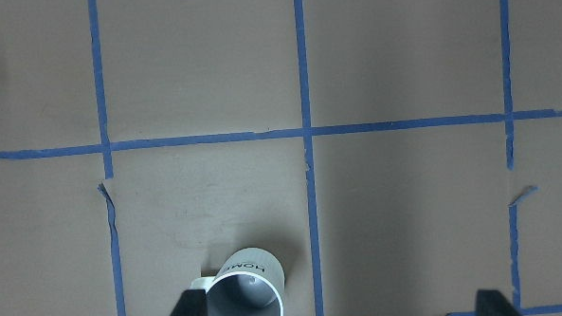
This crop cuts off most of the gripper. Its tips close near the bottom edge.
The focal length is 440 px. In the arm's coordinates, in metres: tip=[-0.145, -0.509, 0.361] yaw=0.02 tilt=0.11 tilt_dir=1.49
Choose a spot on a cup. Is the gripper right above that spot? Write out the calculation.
Cup: pixel (245, 311)
Going straight down, the gripper lands at: (314, 189)
Error right in the picture ≈ -0.084 m
Error up in the picture ≈ -0.140 m
Picture right, in the arm's axes = (cos(yaw), sin(yaw)) = (cos(0.02), sin(0.02)) = (1.000, 0.020)
Picture up, in the arm's axes = (-sin(yaw), cos(yaw)) = (-0.020, 1.000)
Move = error right × picture right + error up × picture up = -0.084 × (1.000, 0.020) + (-0.140) × (-0.020, 1.000) = (-0.081, -0.142) m
Target = tip + move = (-0.145, -0.509) + (-0.081, -0.142) = (-0.226, -0.651) m
Distance to move = √((-0.081)² + (-0.142)²) = 0.163 m
Lined up (within 0.02 m)? 0.163 ≥ 0.02, so no
